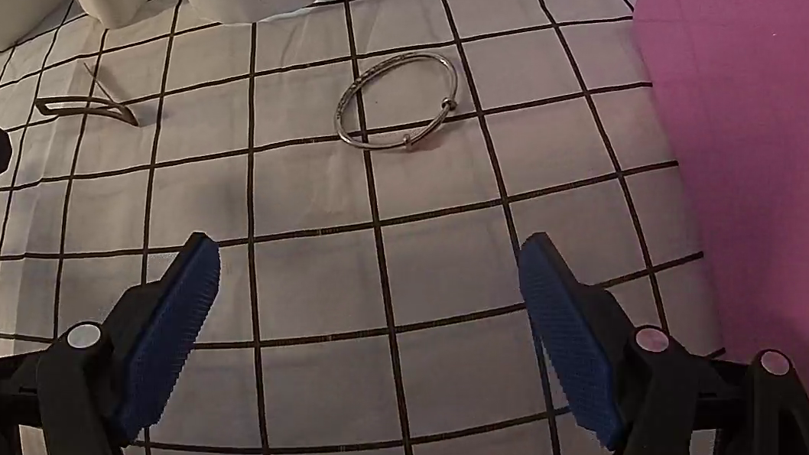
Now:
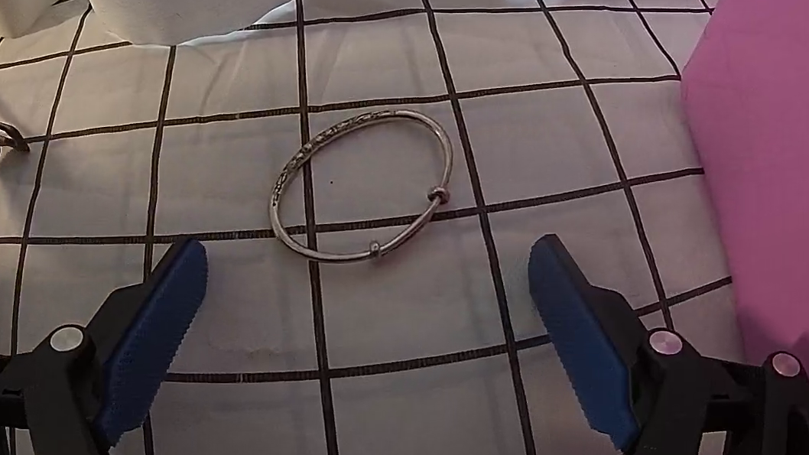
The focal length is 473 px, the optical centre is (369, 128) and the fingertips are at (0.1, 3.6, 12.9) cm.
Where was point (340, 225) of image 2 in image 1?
[383, 129]
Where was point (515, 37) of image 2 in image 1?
out of view
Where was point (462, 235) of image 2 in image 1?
[467, 130]
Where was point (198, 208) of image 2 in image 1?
[285, 126]
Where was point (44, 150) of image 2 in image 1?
[160, 103]
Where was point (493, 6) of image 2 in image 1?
out of view
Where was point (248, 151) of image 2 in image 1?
[319, 86]
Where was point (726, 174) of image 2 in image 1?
[668, 89]
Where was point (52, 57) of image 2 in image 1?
[156, 39]
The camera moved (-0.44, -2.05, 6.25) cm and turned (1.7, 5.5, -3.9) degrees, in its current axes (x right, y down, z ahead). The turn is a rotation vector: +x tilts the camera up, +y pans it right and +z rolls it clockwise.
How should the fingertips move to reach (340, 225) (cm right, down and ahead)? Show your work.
Same point in image 1: (383, 129)
Lens distortion: small
Corrected for the turn = (383, 129) rotated by (-1.7, -5.5, 3.9) degrees = (337, 142)
Shift in y = 142 - 225 = -83 px
Pixels from centre = 142 - 128 = 14 px
Depth = (focal length * move down - pixels from centre * move ahead) / shift = (473 * (-2.05) - 14 * 6.25) / (-83) = (-969.65 - 87.5) / (-83) = -1057.15 / (-83) = 12.7 cm
Right of the camera = (x - centre x) * depth / focal length = (340 - 369) * 12.7 / 473 = -0.8 cm
Down from the camera = (y - centre y) * depth / focal length = (225 - 128) * 12.7 / 473 = 2.6 cm
From the fingertips = (right, down, depth) - fingertips = (-0.8, 2.6, 12.7) - (0.1, 3.6, 12.9) = (-0.9, -1.0, -0.2) cm
Between the fingers? yes
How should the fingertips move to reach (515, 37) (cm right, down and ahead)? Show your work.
Same point in image 1: out of view, so can't triangulate
Estimated depth ≈ 16.1 cm
Right of the camera ≈ 5.2 cm
Down from the camera ≈ -3.3 cm
From the fingertips = (right, down, depth) - fingertips = (5.2, -3.3, 16.1) - (0.1, 3.6, 12.9) = (5.1, -6.9, 3.2) cm
Between the fingers? no
